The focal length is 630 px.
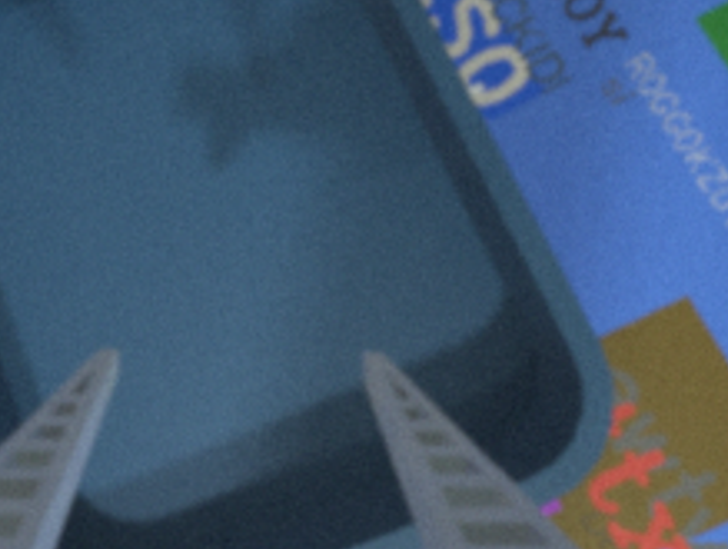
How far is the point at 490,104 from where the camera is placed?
0.761 feet

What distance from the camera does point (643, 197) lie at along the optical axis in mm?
237

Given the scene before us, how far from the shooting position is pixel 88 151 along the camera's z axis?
218 millimetres

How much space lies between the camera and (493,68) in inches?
9.12

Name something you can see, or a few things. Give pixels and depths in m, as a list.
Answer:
- tray [207,231]: 0.222 m

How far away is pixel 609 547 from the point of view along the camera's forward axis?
0.784ft

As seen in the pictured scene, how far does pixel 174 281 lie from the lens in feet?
0.728

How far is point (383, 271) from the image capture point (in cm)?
22.8

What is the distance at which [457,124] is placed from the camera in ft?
0.627
